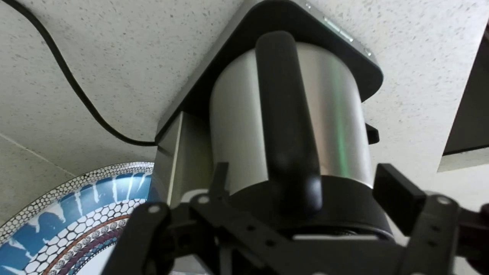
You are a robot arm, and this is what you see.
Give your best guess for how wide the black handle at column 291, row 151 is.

27 mm

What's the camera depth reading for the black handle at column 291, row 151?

147 mm

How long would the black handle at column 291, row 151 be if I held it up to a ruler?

119 mm

